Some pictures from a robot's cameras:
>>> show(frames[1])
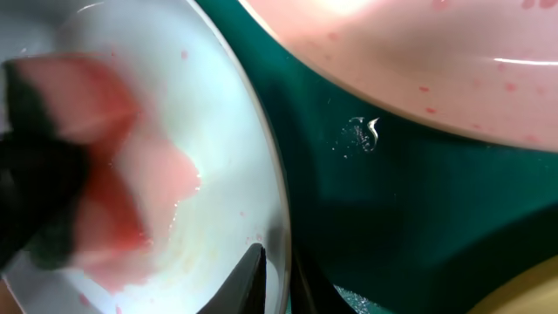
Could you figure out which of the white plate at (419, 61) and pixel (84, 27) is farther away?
pixel (84, 27)
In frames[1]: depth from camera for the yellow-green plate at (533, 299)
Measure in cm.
7.2
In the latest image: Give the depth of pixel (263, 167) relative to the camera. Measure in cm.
9.6
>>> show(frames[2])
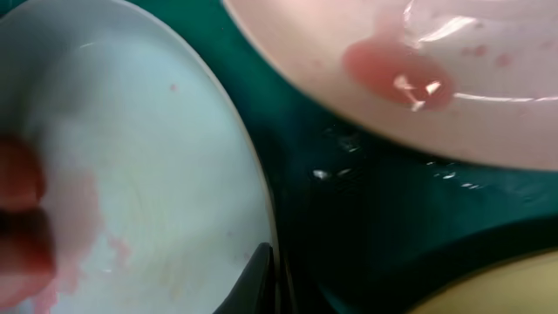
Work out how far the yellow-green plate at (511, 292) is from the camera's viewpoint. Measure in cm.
8.1
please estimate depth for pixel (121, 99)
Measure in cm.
12.4
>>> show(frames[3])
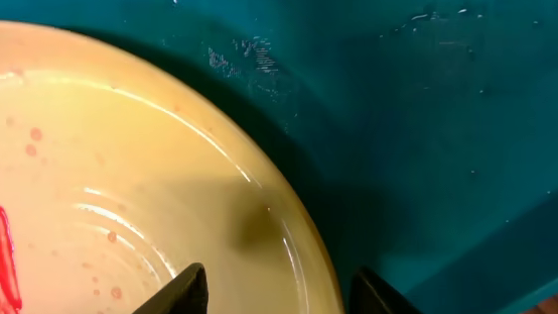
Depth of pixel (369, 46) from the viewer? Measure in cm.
9.0
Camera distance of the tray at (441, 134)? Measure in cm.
9.4
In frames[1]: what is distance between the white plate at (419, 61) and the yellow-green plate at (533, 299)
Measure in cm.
6.8
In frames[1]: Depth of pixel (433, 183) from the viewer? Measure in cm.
8.0
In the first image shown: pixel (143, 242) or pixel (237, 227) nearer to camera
pixel (237, 227)
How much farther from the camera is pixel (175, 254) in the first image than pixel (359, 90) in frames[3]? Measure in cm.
2.9
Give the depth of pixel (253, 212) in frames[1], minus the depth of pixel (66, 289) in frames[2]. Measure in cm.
-4.1
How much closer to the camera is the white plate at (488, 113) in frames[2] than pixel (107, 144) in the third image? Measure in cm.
2.4
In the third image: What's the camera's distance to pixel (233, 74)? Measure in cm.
9.8
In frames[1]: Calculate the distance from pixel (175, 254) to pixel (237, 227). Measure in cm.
3.8
